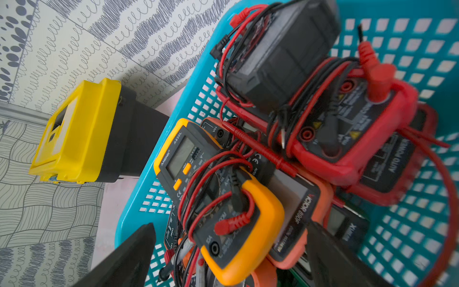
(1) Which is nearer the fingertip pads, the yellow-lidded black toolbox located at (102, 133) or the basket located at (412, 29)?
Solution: basket
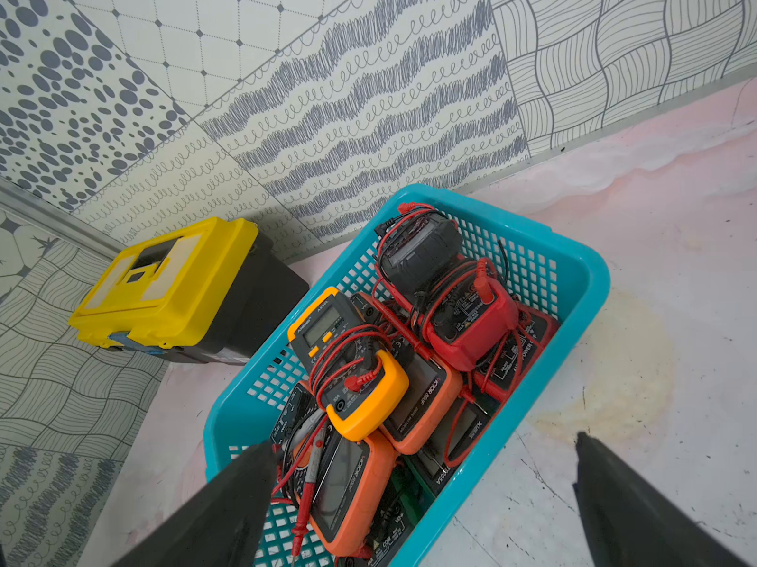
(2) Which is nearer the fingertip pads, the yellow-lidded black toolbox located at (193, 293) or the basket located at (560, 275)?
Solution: basket
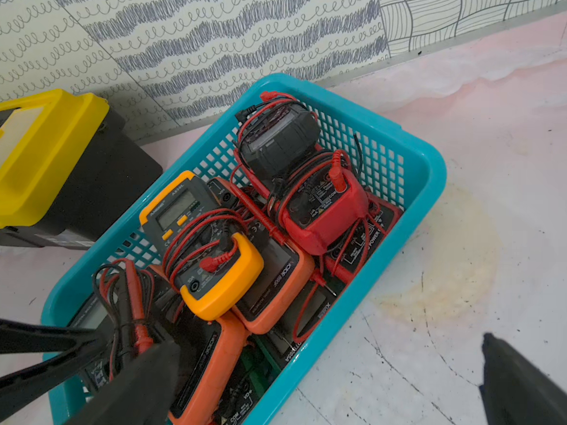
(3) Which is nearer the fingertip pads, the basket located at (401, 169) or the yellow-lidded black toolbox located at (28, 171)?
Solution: basket
